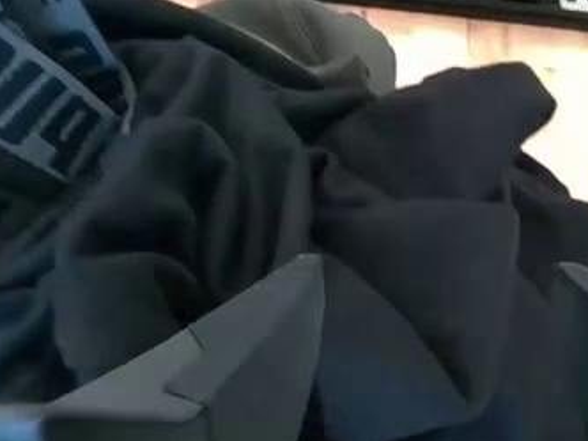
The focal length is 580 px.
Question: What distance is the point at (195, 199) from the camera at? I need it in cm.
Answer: 15.7 centimetres from the camera.

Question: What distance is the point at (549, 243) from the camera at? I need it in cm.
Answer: 28.6 centimetres from the camera.

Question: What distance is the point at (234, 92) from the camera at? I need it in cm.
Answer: 19.3 centimetres from the camera.

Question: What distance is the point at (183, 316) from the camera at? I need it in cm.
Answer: 14.1 centimetres from the camera.

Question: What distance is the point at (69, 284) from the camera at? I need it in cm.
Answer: 13.1 centimetres from the camera.

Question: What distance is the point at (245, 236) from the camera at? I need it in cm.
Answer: 16.0 centimetres from the camera.

